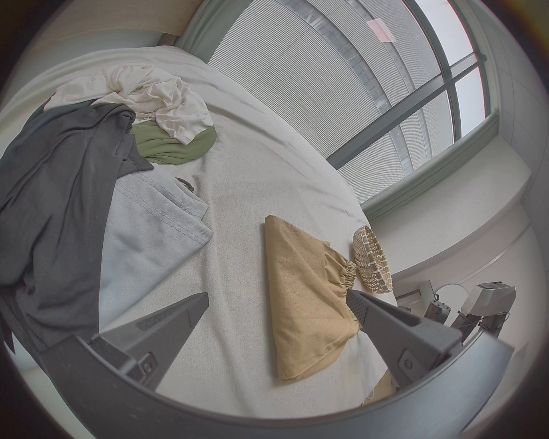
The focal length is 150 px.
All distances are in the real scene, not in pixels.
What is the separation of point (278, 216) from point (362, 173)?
145.3 centimetres

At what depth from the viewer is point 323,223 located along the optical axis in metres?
0.455

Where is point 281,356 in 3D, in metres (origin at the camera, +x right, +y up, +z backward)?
(0.010, -0.174, -0.146)

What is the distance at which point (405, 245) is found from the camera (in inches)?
55.89

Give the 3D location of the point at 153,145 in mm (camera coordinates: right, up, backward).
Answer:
(-183, 113, -171)

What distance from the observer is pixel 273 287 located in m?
0.200

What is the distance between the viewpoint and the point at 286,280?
205mm

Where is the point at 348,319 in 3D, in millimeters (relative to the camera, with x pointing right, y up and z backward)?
(137, -183, -223)

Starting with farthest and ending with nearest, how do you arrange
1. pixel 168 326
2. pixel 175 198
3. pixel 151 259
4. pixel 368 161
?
pixel 368 161 → pixel 175 198 → pixel 151 259 → pixel 168 326

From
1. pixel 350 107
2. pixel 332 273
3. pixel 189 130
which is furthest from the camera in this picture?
pixel 350 107

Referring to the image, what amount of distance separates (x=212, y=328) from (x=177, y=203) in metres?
0.153

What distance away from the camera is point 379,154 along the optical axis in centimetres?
117.2

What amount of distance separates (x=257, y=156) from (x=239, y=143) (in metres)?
0.061

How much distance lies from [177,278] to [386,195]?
194.9 cm

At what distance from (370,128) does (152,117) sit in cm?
154.5

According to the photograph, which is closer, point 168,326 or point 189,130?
point 168,326

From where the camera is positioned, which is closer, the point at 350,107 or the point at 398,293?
the point at 350,107

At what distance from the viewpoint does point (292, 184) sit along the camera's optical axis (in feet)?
1.429

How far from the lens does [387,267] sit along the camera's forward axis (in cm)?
54.1

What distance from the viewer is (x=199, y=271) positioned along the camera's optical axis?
162 millimetres

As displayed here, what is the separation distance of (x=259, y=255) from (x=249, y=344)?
0.426 feet

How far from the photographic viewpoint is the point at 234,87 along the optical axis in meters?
0.614

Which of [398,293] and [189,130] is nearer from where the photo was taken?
[189,130]
